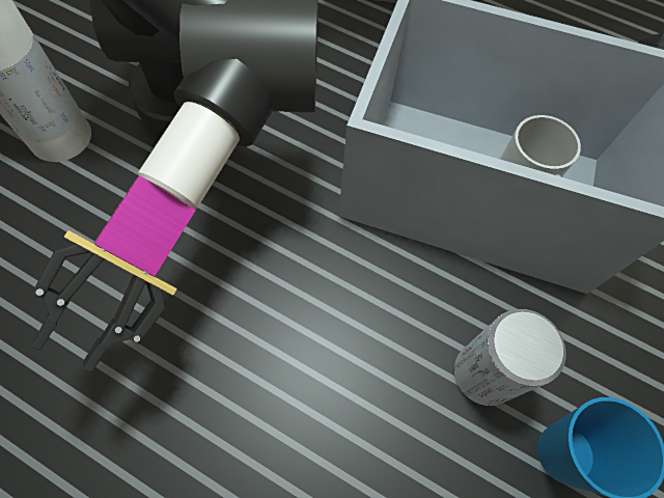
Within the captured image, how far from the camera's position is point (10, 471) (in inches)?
18.94

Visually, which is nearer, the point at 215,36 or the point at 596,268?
the point at 215,36

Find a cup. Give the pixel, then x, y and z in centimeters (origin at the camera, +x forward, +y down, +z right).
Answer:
(605, 449), at (48.4, 19.2, 26.1)

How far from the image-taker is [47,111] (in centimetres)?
56.1

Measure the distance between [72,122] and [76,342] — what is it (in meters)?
0.26

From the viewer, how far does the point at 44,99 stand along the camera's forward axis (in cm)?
54.8

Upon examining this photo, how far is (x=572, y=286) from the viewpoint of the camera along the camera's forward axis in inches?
22.66

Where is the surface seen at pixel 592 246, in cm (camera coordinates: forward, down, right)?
(49.5, -0.3, 25.5)

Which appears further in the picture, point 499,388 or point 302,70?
point 499,388

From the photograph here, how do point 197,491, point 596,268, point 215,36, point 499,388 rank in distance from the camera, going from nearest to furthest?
point 215,36 < point 499,388 < point 197,491 < point 596,268

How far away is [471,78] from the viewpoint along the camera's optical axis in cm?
60.5

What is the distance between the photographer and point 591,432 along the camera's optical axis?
19.46 inches

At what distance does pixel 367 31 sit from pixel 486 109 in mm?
225

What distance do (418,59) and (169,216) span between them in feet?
1.23

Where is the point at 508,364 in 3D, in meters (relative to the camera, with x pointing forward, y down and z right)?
(0.417, 0.095, 0.146)

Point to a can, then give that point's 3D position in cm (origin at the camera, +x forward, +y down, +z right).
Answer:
(510,358), at (42.0, 9.1, 14.8)

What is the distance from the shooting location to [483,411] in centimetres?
51.9

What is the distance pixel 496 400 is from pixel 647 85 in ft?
1.21

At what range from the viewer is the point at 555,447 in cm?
45.2
